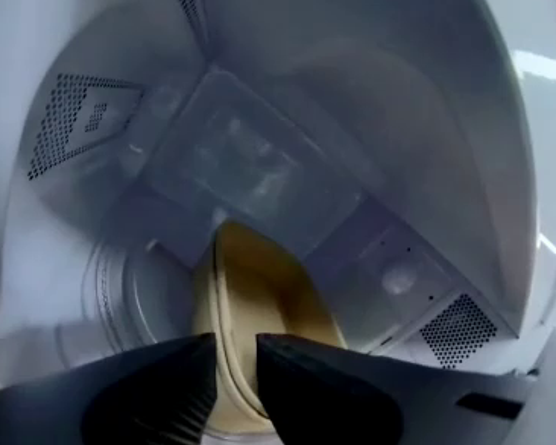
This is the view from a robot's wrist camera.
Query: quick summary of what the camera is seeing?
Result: A dark two-fingered gripper is holding a yellowish-tan container inside a pale, boxy cavity with perforated vents that looks like a microwave.
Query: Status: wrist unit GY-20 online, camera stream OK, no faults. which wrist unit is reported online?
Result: GY-20
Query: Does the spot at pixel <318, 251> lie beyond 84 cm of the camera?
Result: Nope.
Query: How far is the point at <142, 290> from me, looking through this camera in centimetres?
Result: 15.9 cm.
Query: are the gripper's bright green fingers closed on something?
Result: The fingers are black or dark grey, not bright green, and they're on a tan container.
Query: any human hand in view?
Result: No, none visible.
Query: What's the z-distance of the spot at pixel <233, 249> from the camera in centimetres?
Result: 21.2 cm.
